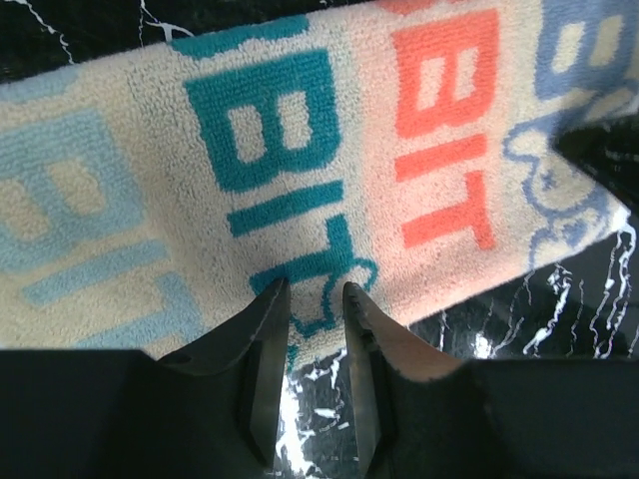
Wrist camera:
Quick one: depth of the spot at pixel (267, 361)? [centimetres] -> 8.9 centimetres.
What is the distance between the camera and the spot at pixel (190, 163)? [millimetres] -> 111 millimetres.
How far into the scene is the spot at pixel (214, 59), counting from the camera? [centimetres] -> 10.0 centimetres.
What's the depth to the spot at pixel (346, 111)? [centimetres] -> 12.0 centimetres.
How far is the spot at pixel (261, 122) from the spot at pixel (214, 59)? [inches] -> 0.8 inches.
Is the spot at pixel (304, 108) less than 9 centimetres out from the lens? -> No.
